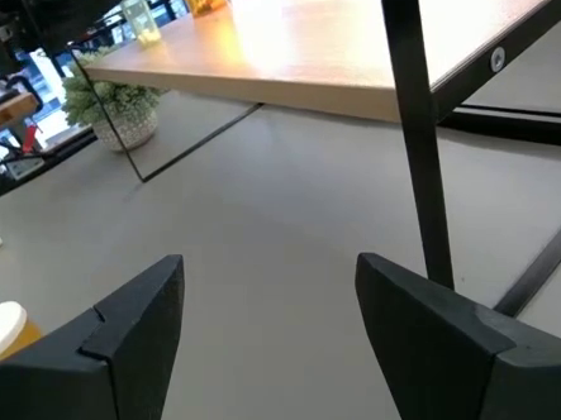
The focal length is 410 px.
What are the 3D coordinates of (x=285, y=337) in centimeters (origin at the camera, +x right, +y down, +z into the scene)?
(0.2, 7.7, 25.2)

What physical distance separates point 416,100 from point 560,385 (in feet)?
0.28

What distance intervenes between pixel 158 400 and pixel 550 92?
1.360ft

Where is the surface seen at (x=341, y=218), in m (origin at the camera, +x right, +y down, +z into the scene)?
(0.046, 0.006, 0.328)

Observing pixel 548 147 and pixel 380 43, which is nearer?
pixel 380 43

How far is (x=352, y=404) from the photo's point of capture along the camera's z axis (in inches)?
8.18

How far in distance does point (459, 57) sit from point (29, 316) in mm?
383

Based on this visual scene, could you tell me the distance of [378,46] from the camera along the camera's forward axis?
0.540 feet

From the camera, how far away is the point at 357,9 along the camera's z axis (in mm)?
214

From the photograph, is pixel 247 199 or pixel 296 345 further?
pixel 247 199

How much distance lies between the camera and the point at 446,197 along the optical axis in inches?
12.16

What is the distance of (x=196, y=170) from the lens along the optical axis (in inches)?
18.89

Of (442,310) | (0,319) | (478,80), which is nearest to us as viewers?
(442,310)

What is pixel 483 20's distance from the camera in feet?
0.52

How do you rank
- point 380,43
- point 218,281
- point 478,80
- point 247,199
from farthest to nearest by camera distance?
point 247,199 > point 218,281 > point 380,43 > point 478,80

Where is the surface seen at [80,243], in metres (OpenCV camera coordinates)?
(-0.217, 0.037, 0.429)

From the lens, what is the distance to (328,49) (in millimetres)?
181

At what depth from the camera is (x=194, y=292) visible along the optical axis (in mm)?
310

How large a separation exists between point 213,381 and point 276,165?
23.9cm

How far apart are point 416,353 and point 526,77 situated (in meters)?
0.41

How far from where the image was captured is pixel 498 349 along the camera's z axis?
6.5 centimetres

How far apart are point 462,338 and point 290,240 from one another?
0.26 meters

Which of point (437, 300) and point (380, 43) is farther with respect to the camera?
point (380, 43)
